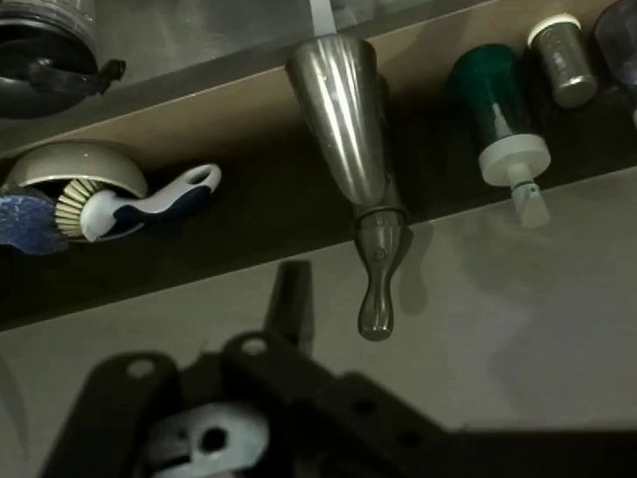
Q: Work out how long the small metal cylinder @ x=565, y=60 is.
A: It's 81 millimetres long.
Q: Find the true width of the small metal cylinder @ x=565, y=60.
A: Somewhere near 38 millimetres.
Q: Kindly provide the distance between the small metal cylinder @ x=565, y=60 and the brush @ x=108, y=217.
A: ~441 millimetres
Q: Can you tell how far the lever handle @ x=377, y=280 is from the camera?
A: It's about 482 millimetres away.
